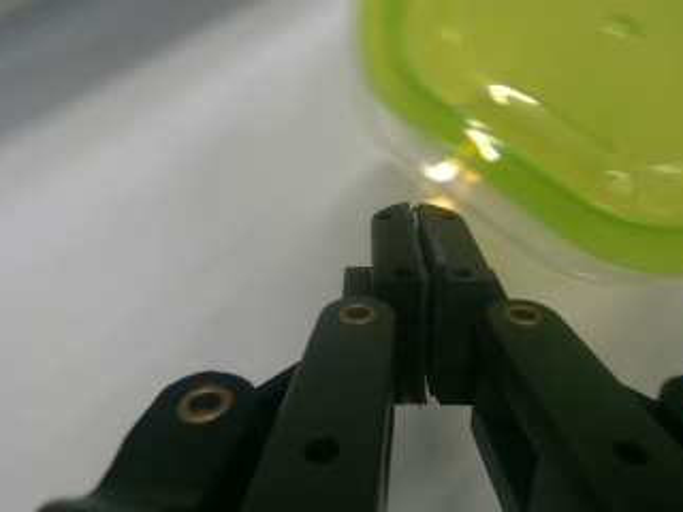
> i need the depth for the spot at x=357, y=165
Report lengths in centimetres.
14.8 centimetres from the camera.
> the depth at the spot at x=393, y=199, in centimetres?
Maybe 14.3 centimetres.
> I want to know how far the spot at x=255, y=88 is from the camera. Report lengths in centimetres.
The camera is 16.0 centimetres from the spot at x=255, y=88.
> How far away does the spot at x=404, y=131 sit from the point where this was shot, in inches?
6.0 inches or so.
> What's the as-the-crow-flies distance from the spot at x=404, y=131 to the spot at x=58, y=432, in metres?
The distance is about 0.128 metres.
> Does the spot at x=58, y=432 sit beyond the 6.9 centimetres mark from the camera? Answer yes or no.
yes
